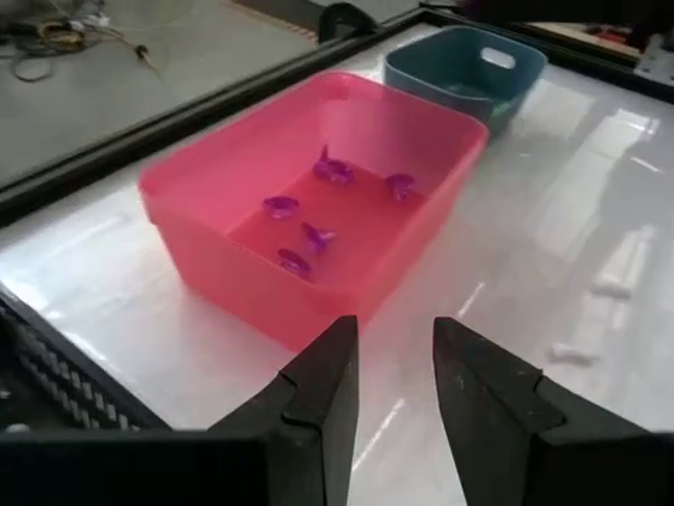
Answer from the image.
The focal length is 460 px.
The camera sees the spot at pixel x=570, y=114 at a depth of 460 millimeters.
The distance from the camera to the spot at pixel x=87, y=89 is 2132 millimeters.
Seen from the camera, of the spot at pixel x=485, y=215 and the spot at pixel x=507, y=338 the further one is the spot at pixel x=485, y=215.
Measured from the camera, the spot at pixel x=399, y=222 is 314 millimeters away.
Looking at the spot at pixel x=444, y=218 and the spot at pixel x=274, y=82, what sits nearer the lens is the spot at pixel x=444, y=218.
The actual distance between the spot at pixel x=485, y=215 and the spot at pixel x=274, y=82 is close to 238 millimeters.
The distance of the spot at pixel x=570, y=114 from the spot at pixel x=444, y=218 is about 255 millimeters.
